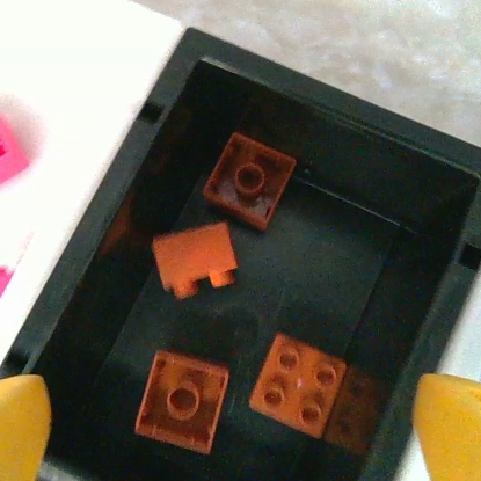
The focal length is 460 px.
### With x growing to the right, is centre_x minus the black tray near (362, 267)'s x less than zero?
Yes

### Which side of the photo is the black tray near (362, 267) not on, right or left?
Left

